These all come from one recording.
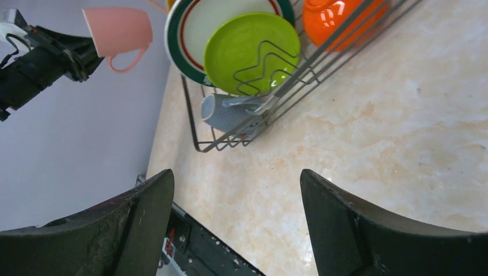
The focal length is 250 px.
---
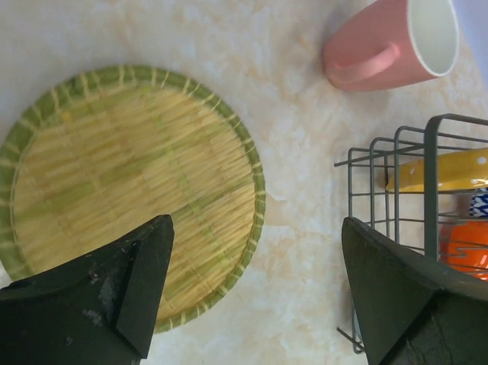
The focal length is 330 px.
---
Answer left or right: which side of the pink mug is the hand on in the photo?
left
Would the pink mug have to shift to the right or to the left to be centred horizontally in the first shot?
right
